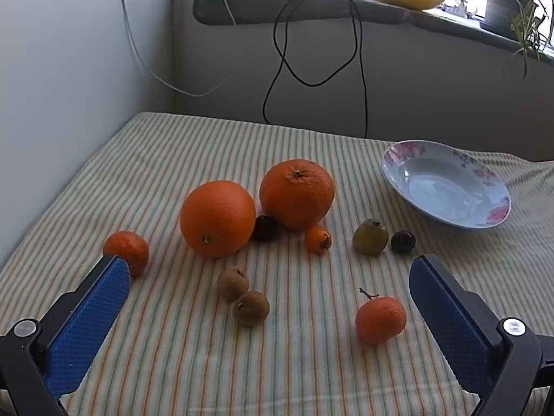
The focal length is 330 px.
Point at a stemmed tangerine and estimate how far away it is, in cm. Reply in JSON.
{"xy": [380, 318], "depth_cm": 20.5}
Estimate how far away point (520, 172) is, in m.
0.445
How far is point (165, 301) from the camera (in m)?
0.236
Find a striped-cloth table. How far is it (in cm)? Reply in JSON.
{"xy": [331, 384], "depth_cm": 18.7}
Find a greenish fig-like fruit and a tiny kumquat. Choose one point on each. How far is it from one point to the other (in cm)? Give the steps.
Greenish fig-like fruit: pixel (370, 236), depth ~ 29.1 cm
Tiny kumquat: pixel (319, 238), depth ~ 29.0 cm
Offset in the image plane ~ 4.9 cm
Depth offset = 29.1 - 29.0 = 0.1 cm
Straight-line distance = sqrt(offset in the image plane**2 + depth offset**2) = sqrt(4.9**2 + 0.1**2) = 4.9 cm
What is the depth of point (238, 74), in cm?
67.3
